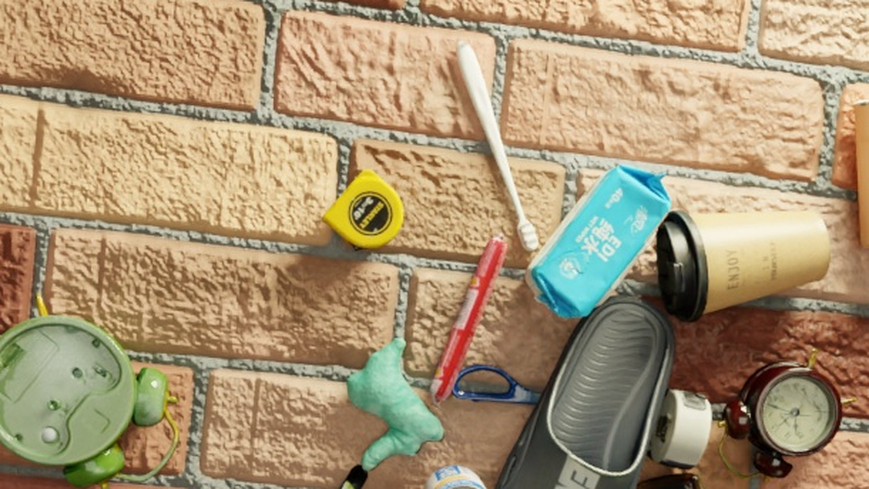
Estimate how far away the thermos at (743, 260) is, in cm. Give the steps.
Edge pixels: (657, 264), (830, 264)
Physical size parallel to the image plane ≈ 14.3 cm
Size in the image = 830 - 657 = 173 px
Focal length ≈ 1310 px
Depth = focal length * physical size / size in the image = 1310 * 14.3 / 173 = 108.3 cm
